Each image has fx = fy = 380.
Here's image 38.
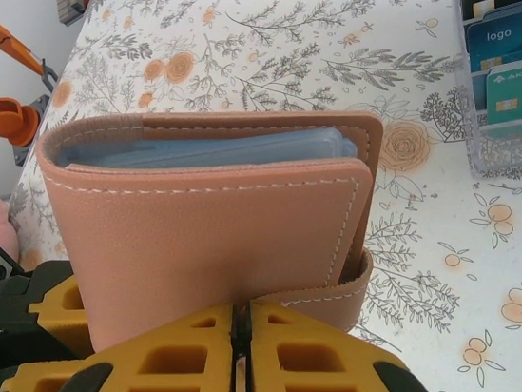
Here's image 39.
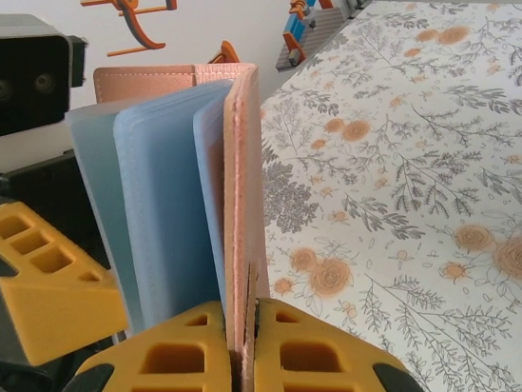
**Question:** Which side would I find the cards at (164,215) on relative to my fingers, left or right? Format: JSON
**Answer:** {"result": "left"}

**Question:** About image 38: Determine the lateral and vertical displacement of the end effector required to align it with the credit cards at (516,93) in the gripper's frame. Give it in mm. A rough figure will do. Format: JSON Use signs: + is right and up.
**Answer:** {"right_mm": 163, "up_mm": 23}

